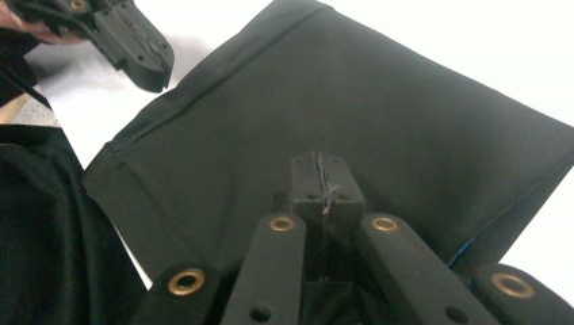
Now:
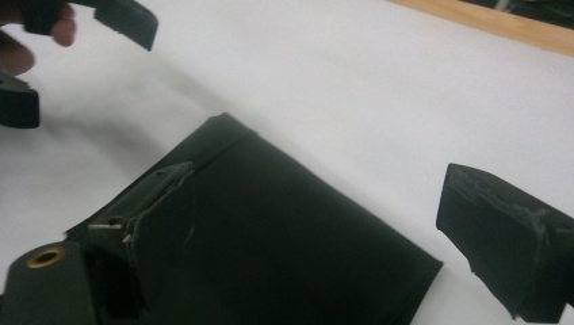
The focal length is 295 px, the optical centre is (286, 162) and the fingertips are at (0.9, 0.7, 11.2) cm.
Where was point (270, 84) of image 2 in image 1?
out of view
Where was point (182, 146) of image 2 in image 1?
[248, 27]
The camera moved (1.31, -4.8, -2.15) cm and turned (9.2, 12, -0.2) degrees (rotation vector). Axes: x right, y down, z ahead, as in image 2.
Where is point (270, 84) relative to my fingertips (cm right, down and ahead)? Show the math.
In image 1: out of view, so can't triangulate
Depth ≈ 30.9 cm
Right of the camera = (x − centre x) × depth / focal length = (270 − 286) × 30.9 / 295 = -1.7 cm
Down from the camera = (y − centre y) × depth / focal length = (84 − 162) × 30.9 / 295 = -8.2 cm
From the fingertips = (right, down, depth) − fingertips = (-1.7, -8.2, 30.9) − (0.9, 0.7, 11.2) = (-2.6, -8.9, 19.7) cm
Between the fingers? no
